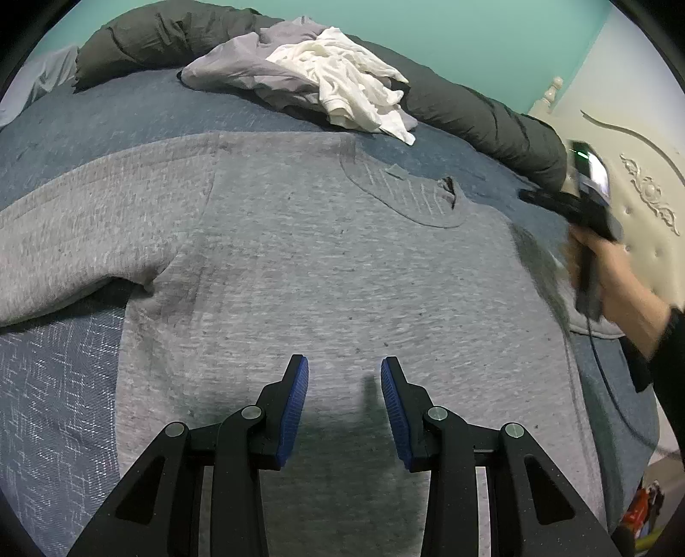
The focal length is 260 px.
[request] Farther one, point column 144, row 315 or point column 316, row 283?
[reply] point column 316, row 283
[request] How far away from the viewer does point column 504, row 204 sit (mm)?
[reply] 484 millimetres
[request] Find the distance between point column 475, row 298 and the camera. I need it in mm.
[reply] 225 millimetres
